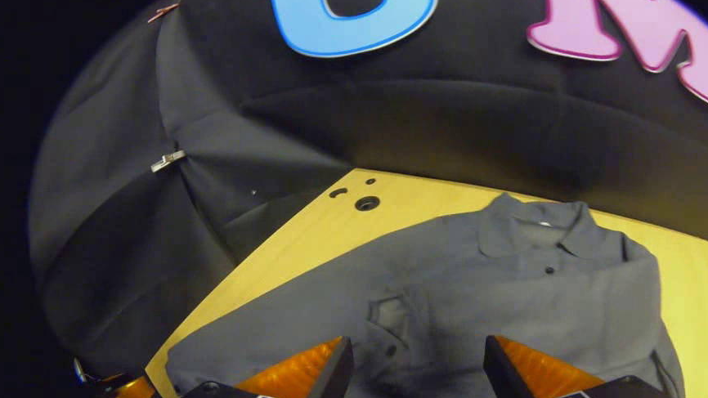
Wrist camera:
Tell me how much more distant the surface at (445,258) is than the surface at (526,341).
(1) 5.8 inches
(2) 9.5 inches
(3) 2.1 inches
(4) 3.5 inches
=> (1)
Which is the more distant of the surface at (292,298) and the surface at (369,236)?
(1) the surface at (369,236)
(2) the surface at (292,298)
=> (1)
Pick the farther one: the surface at (348,106) or the surface at (430,242).
(1) the surface at (430,242)
(2) the surface at (348,106)
=> (2)
Compute the norm of the vector from the surface at (421,118) to the surface at (348,106).
(1) 0.8 inches
(2) 6.0 inches
(3) 1.6 inches
(4) 3.1 inches
=> (2)
What's the depth of the surface at (421,118) in this frame?
(1) 17.1 inches
(2) 70.1 inches
(3) 142.0 inches
(4) 34.6 inches
=> (1)
